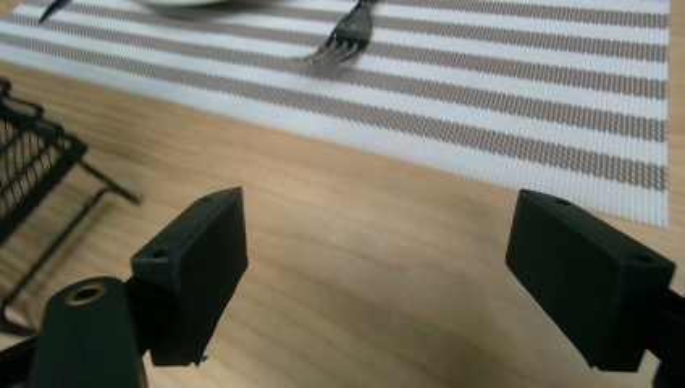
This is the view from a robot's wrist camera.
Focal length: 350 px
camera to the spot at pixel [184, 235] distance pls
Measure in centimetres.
7.0 centimetres

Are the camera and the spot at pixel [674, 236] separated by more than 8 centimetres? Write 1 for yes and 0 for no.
1

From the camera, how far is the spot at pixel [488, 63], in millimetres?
169 millimetres

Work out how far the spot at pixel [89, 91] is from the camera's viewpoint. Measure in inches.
8.5 inches

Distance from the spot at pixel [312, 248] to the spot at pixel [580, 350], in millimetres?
90 millimetres

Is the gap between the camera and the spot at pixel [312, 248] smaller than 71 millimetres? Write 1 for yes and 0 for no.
0

